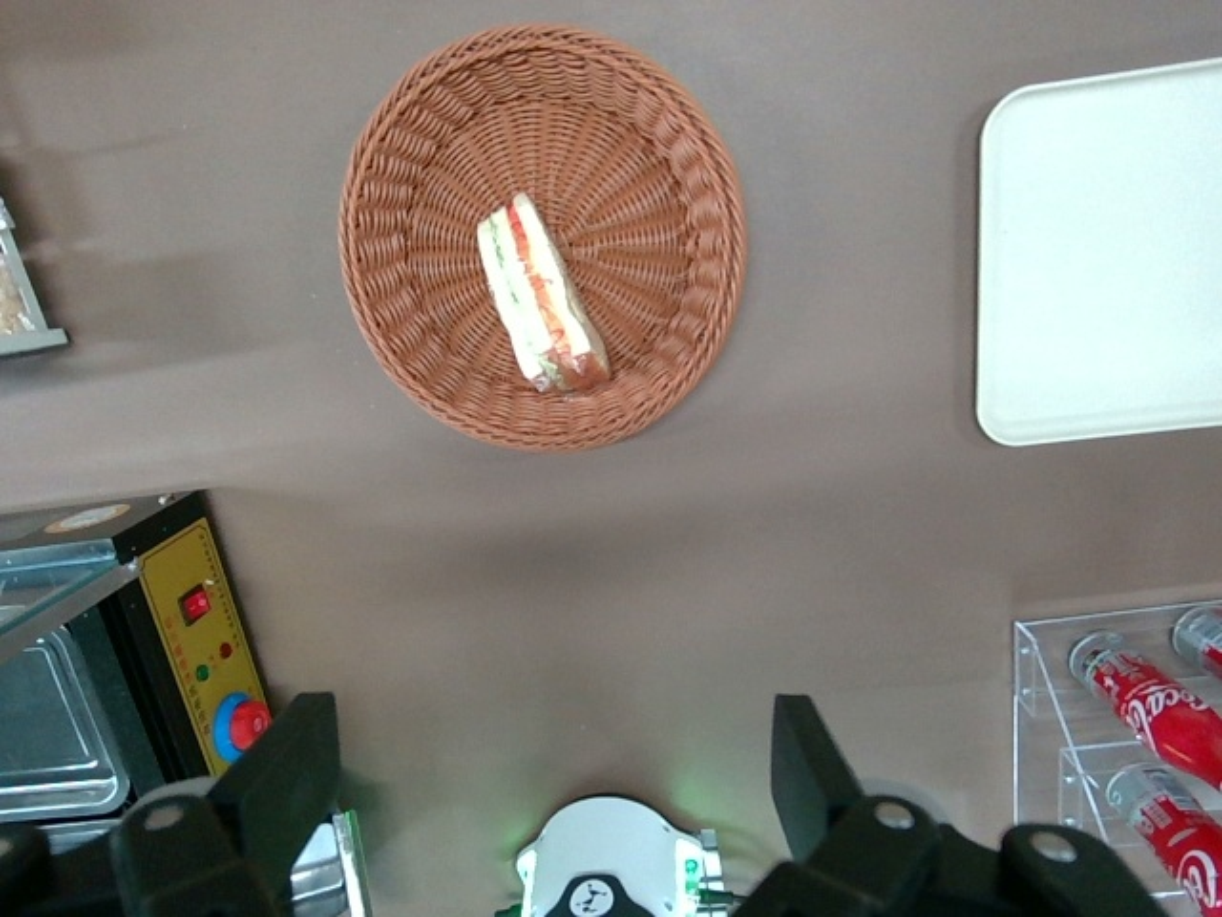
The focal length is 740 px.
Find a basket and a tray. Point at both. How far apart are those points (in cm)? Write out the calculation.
Basket: at (411, 136), depth ≈ 53.7 cm
Tray: at (1108, 268), depth ≈ 55.8 cm
Gap in the image plane ≈ 53.0 cm
Depth gap = 55.8 - 53.7 = 2.1 cm
Total distance = sqrt(gap in the image plane^2 + depth gap^2) = sqrt(53.0^2 + 2.1^2) = 53.0 cm
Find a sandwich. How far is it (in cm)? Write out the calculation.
Position in the image: (543, 293)
Edges: (492, 212), (577, 390)
Span in pixels = sqrt((577 - 492)^2 + (390 - 212)^2) = 197 px
Physical span ≈ 13.9 cm
Depth = focal length * physical span / span in pixels = 740 * 13.9 / 197 = 52.2 cm
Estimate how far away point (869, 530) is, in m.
0.634
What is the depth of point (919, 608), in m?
0.653
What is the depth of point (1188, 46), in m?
0.515
